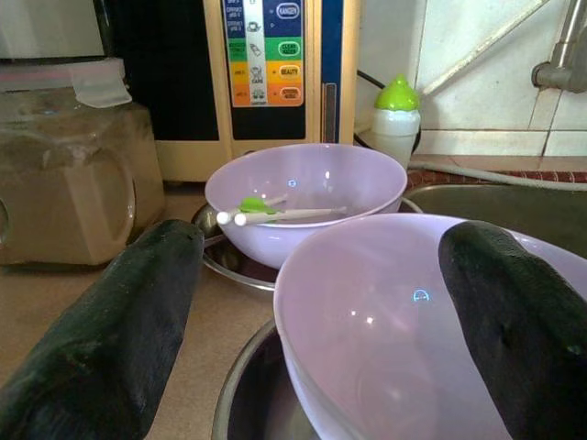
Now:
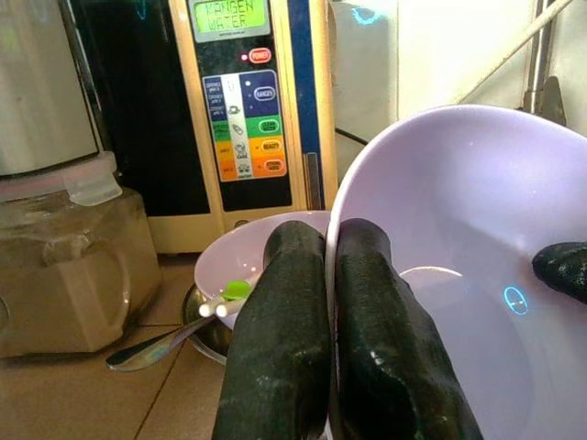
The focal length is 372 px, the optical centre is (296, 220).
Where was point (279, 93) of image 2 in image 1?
[303, 12]
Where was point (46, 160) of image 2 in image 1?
[50, 51]
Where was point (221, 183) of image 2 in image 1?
[233, 109]
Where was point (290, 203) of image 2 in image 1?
[303, 137]
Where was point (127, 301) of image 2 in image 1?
[131, 216]
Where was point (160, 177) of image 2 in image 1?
[169, 96]
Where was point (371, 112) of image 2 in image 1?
[391, 53]
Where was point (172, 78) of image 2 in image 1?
out of view
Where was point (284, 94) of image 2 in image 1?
[309, 14]
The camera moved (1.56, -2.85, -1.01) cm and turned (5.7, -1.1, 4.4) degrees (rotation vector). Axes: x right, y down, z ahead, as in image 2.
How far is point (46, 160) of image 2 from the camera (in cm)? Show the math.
Match in image 1: (50, 51)
Lens distortion: small
Without the rotation = (50, 51) rotated by (-5.7, 1.1, -4.4) degrees = (59, 113)
Disparity in y = 113 - 160 = -47 px
Pixels from centre = 113 - 220 = -107 px
Depth = (focal length * move down - pixels from centre * move ahead) / disparity = (372 * (-2.85) - (-107) * (-1.01)) / (-47) = (-1060.2 - 108.07) / (-47) = -1168.27 / (-47) = 24.9 cm
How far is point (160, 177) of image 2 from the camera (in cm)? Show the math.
Match in image 1: (169, 96)
Lens distortion: small
Without the rotation = (169, 96) rotated by (-5.7, 1.1, -4.4) degrees = (173, 146)
Disparity in y = 146 - 177 = -31 px
Pixels from centre = 146 - 220 = -74 px
Depth = (focal length * move down - pixels from centre * move ahead) / disparity = (372 * (-2.85) - (-74) * (-1.01)) / (-31) = (-1060.2 - 74.74) / (-31) = -1134.94 / (-31) = 36.6 cm
